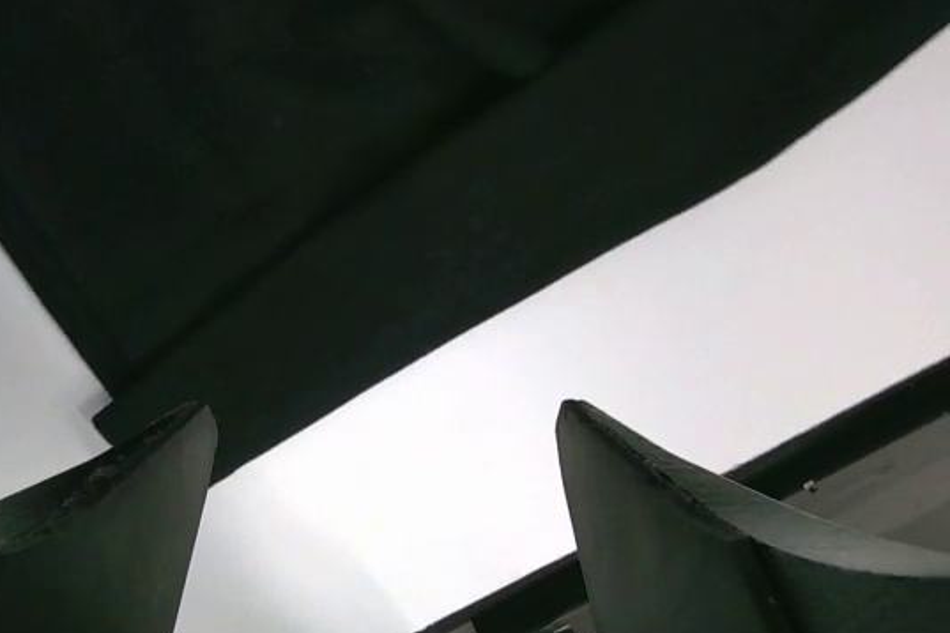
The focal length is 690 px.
Input: To put the black t-shirt at column 349, row 122 at the black metal rail at column 830, row 451, which way in the frame must it move? Select up or down.
A: down
B: up
Output: A
Input: In terms of horizontal position, is the gripper to the right of the black metal rail at column 830, row 451?
A: Yes
B: No
Output: B
Input: The black t-shirt at column 349, row 122 stays put; to reach it, must the black metal rail at column 830, row 451 move farther from the camera or closer to it?
A: closer
B: farther
Output: A
Input: In relation to the black metal rail at column 830, row 451, is the black t-shirt at column 349, row 122 right or left in the image?
A: left
B: right
Output: A
